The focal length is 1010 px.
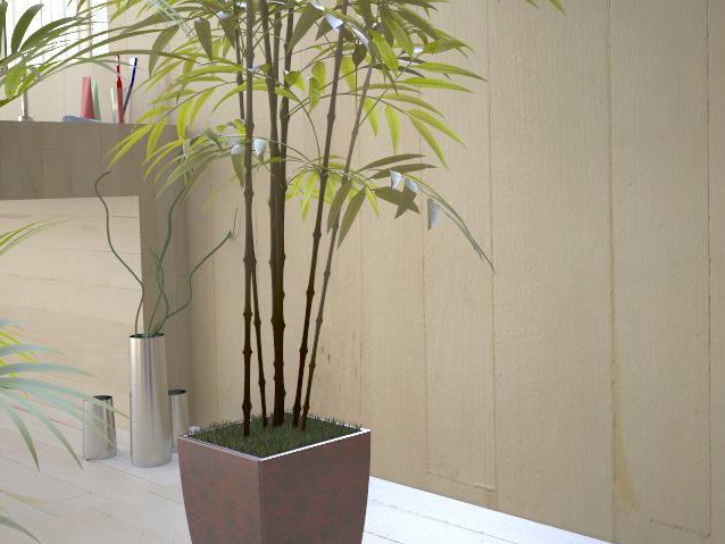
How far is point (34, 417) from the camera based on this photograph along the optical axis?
283 cm

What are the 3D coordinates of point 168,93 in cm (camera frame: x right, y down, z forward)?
(-27, -25, 145)

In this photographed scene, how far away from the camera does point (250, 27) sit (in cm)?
130

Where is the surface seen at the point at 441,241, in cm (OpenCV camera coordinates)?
(15, -6, 196)

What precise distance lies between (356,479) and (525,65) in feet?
2.59

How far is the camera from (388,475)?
2.13 metres

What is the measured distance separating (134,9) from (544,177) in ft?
4.71

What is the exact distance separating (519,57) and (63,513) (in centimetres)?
123

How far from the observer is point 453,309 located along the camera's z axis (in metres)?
1.95

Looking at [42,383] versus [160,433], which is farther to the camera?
[160,433]

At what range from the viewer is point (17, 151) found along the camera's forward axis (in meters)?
2.30

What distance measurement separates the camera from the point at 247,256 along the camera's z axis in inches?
54.8

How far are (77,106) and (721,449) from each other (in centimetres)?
213

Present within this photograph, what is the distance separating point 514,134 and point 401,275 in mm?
405

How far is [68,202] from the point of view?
278 centimetres

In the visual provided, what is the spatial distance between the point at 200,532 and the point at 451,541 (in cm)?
48

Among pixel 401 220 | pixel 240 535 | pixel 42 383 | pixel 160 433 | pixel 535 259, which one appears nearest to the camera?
pixel 42 383

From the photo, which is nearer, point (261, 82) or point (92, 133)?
point (261, 82)

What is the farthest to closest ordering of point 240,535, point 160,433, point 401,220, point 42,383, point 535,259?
point 160,433 > point 401,220 > point 535,259 > point 240,535 > point 42,383

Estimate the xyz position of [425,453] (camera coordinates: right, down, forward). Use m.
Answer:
(0.13, 0.37, 2.04)

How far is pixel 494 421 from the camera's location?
6.22 feet

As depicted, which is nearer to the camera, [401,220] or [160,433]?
[401,220]

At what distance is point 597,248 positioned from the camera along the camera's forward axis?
1.69 meters
